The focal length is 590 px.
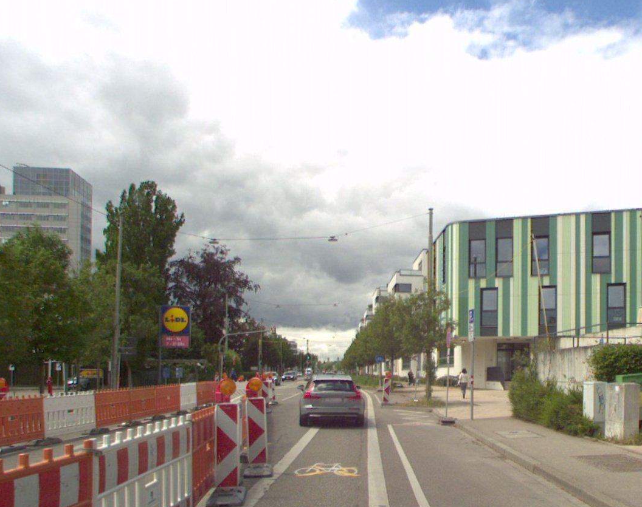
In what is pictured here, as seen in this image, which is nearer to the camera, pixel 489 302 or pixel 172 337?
pixel 489 302

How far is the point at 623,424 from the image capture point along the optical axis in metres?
10.3

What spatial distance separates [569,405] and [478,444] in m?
2.45

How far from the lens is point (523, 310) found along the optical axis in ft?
122

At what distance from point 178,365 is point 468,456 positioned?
52171 mm

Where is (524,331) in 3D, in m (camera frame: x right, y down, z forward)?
(13.39, 4.90, 36.83)

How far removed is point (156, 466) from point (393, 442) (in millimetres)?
8510

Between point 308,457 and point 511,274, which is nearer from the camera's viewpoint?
point 308,457

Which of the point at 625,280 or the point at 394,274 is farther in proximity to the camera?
the point at 394,274

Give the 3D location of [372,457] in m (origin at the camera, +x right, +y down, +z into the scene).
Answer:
(0.97, 3.69, 10.38)

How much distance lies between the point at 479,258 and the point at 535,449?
3014cm

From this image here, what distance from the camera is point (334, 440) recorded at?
13.3 m

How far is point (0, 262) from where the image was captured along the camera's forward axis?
2483cm

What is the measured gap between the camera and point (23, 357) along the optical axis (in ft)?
79.9

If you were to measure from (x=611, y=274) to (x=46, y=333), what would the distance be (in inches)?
1234

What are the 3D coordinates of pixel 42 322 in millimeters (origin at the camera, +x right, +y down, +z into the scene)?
(-12377, 3309, 28569)

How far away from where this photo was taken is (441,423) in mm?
16968

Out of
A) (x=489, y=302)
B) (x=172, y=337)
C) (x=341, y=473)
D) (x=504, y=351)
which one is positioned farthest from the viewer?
(x=172, y=337)

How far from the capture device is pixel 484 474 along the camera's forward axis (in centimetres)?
830

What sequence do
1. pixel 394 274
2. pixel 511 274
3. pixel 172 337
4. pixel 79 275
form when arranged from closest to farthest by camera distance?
pixel 79 275, pixel 511 274, pixel 172 337, pixel 394 274

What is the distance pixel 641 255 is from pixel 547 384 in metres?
23.7

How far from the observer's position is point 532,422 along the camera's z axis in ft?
49.2

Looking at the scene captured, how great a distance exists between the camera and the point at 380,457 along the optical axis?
1035cm
